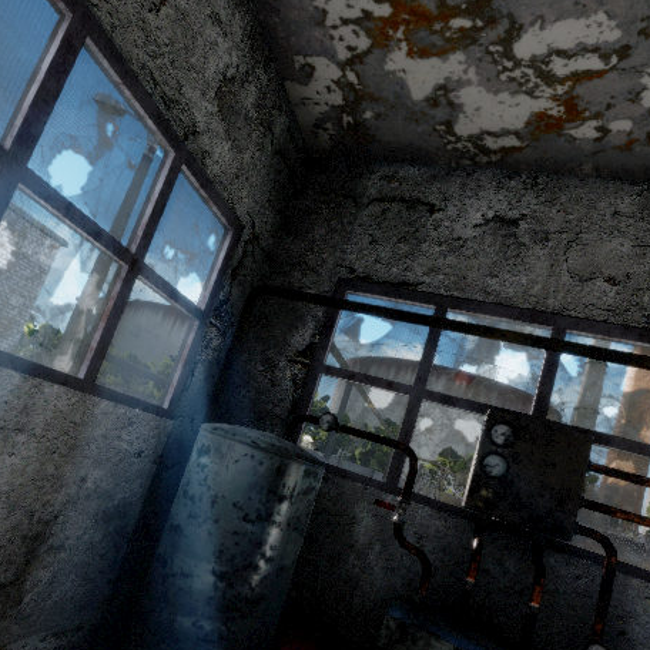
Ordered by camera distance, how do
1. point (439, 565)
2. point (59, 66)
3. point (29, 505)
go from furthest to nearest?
point (439, 565) > point (29, 505) > point (59, 66)

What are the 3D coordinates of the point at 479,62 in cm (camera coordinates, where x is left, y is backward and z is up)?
(-150, -502, 257)

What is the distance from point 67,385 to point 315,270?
368cm

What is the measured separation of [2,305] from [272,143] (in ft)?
90.9

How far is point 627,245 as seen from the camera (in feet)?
18.3

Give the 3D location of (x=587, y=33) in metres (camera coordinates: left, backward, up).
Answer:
(-2.25, -4.51, 2.49)

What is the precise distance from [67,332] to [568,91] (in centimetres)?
992

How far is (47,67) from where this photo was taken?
3.02 m

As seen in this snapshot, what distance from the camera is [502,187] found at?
6.20 metres

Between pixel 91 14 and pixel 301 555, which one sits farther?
pixel 301 555

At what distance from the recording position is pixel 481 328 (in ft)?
16.1

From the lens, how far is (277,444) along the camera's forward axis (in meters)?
4.34

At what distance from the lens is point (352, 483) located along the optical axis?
524cm

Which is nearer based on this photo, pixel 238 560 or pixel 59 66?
pixel 59 66

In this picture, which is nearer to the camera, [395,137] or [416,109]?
[416,109]

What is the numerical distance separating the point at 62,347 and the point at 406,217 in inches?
318

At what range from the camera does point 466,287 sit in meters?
5.83

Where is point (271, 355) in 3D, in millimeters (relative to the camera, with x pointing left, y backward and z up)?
(736, -6079, -433)

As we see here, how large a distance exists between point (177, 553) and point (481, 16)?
567 centimetres

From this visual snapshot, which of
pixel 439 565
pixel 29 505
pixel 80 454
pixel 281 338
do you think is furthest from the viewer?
pixel 281 338

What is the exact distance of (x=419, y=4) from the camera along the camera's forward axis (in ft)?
15.2

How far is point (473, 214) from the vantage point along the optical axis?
6.16 metres

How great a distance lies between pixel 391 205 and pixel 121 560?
5.50 m
